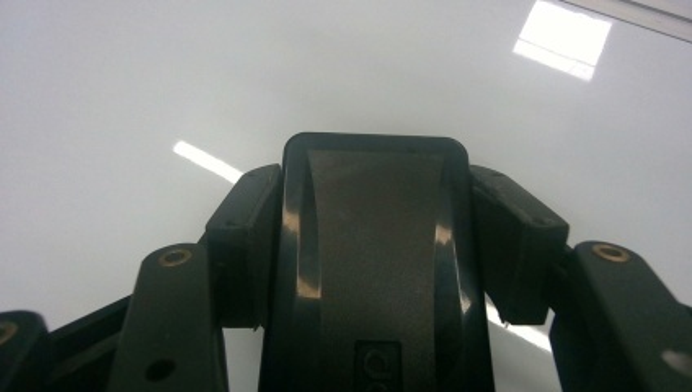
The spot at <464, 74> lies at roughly 0.143 meters from the camera.
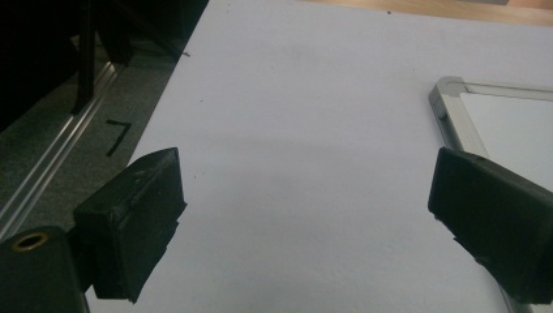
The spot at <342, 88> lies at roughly 0.240 meters from the camera.
